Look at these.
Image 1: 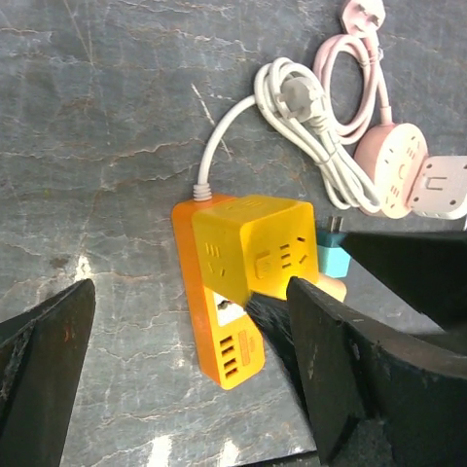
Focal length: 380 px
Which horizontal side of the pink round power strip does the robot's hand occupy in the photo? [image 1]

Left.

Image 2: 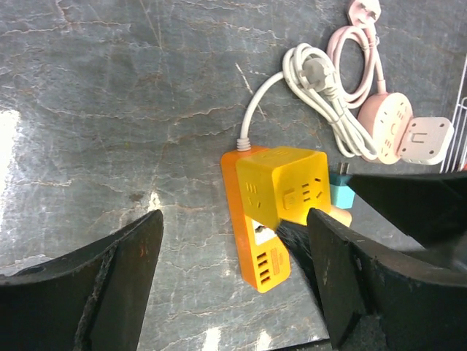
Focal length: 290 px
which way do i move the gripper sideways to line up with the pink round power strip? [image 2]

Right.

